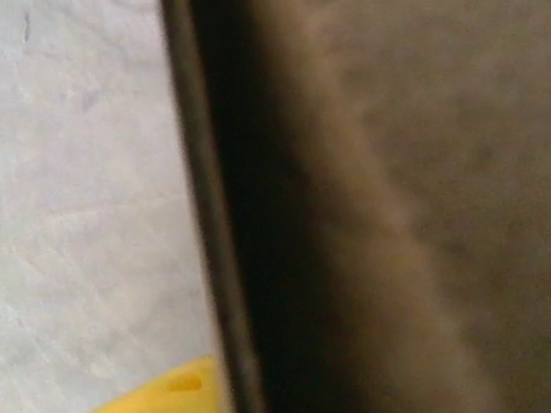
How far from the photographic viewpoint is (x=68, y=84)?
24.3cm

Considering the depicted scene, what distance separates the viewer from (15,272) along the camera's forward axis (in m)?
0.235

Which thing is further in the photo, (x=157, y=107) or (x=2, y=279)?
(x=157, y=107)

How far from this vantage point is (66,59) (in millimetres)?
243

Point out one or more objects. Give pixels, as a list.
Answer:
- cardboard (482,146)

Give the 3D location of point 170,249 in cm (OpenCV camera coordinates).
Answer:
(-4.7, 1.9, 25.3)

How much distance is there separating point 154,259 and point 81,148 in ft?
0.193

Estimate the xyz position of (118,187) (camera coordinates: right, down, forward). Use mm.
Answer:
(-70, -8, 247)

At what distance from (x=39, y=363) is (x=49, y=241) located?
2.03 inches

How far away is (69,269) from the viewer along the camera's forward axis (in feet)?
0.790

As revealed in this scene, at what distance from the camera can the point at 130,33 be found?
0.251m

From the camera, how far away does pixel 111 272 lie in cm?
24.5

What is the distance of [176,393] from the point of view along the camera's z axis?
7.9 cm

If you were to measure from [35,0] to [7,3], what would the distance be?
1.2 cm

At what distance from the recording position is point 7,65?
236 mm

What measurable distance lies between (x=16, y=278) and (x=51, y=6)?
0.120m
